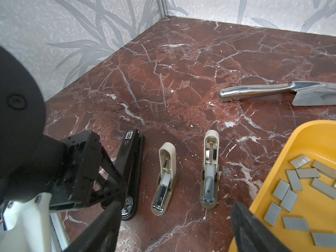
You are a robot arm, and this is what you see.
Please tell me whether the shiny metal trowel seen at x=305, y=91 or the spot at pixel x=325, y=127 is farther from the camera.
The shiny metal trowel seen at x=305, y=91
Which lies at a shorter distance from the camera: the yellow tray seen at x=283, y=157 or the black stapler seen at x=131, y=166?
The yellow tray
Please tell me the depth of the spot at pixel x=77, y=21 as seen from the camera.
53.3 centimeters
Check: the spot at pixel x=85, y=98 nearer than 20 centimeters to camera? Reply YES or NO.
NO
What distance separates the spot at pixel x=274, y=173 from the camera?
16.3 centimeters
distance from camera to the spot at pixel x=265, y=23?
46.6 centimeters
